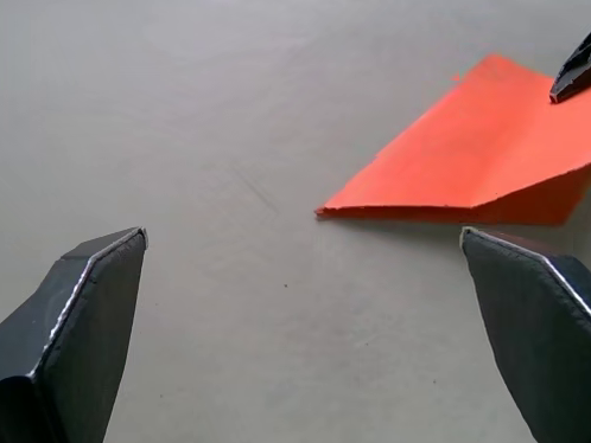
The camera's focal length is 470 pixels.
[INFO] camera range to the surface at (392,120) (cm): 20.4
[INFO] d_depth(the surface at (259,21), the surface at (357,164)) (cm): 3.5
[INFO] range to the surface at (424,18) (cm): 25.0
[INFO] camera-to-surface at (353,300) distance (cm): 15.9
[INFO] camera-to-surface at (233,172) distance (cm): 17.7
